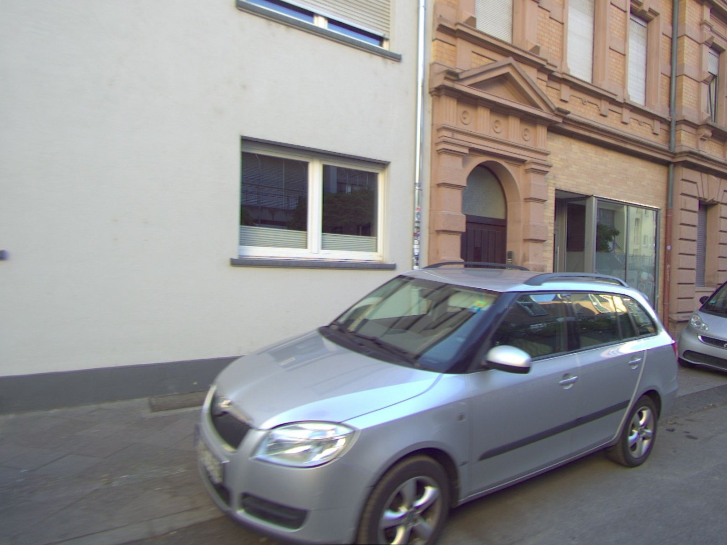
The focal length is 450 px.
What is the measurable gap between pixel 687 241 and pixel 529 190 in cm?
583

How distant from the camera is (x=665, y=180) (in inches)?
409

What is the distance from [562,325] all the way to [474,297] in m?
0.66

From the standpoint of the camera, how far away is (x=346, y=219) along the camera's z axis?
9.16 m

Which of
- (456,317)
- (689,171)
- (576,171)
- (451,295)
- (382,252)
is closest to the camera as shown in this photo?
(451,295)

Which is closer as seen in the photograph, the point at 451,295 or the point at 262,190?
the point at 451,295

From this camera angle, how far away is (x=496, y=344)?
14.9 feet

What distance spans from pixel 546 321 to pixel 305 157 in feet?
12.6

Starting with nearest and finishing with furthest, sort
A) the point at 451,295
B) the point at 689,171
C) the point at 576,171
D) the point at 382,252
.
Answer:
the point at 451,295 → the point at 382,252 → the point at 576,171 → the point at 689,171

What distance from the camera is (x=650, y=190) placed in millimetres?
10229

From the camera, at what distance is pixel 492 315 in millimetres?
2742

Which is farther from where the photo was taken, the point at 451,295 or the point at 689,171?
the point at 689,171

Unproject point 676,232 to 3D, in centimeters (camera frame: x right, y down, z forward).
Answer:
(730, -90, 1038)

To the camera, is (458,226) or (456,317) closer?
(456,317)

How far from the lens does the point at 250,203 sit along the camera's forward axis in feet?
37.9

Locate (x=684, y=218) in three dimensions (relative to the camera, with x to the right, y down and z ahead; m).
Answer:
(7.63, -1.24, 10.57)

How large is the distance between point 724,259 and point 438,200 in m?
11.0

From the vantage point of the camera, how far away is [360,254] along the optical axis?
21.1 ft

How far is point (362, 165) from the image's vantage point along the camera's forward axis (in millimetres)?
6453

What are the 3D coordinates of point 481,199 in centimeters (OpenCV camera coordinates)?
(222, -132, 841)

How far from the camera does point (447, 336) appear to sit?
3.95 metres

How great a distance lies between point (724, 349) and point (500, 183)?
13.5 ft

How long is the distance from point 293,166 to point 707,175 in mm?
10176
